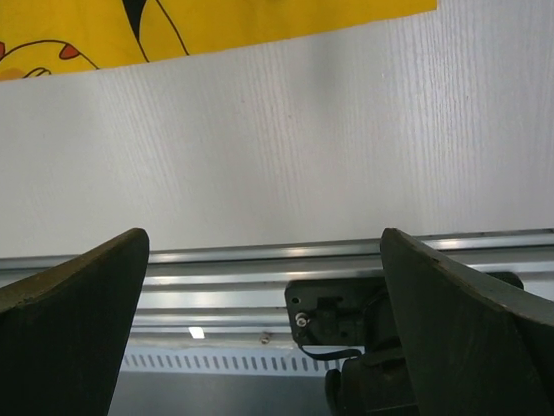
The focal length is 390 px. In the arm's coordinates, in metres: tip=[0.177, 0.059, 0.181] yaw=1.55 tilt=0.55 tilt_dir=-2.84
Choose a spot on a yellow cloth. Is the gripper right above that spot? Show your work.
Yellow cloth: at (58, 20)
Going straight down, the gripper lands at: (306, 130)
Offset right in the picture ≈ -0.201 m
Offset up in the picture ≈ 0.079 m
Picture right, in the arm's axes = (cos(yaw), sin(yaw)) = (cos(1.55), sin(1.55)) = (0.021, 1.000)
Picture up, in the arm's axes = (-sin(yaw), cos(yaw)) = (-1.000, 0.021)
Move = offset right * picture right + offset up * picture up = -0.201 * (0.021, 1.000) + 0.079 * (-1.000, 0.021) = (-0.083, -0.199) m
Target = tip + move = (0.177, 0.059) + (-0.083, -0.199) = (0.094, -0.140) m
Distance to move = sqrt((-0.083)^2 + (-0.199)^2) = 0.216 m
Lined up (within 0.02 m)? 0.216 >= 0.02, so no
